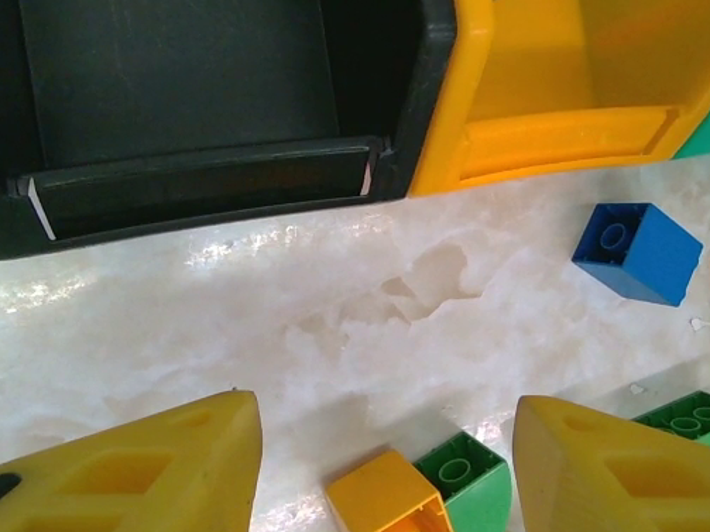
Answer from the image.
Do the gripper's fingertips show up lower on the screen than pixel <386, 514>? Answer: no
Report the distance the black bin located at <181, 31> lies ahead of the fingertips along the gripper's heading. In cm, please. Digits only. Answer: 12.8
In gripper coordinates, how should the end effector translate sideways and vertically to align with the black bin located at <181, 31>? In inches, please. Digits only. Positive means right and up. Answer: [-2.8, 1.8]
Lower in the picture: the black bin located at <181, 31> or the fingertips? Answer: the fingertips
